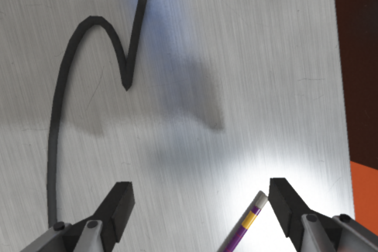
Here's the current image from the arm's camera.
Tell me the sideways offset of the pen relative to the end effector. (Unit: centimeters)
That's 2.9 cm to the right.

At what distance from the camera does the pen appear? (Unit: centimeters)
About 21.2 cm.

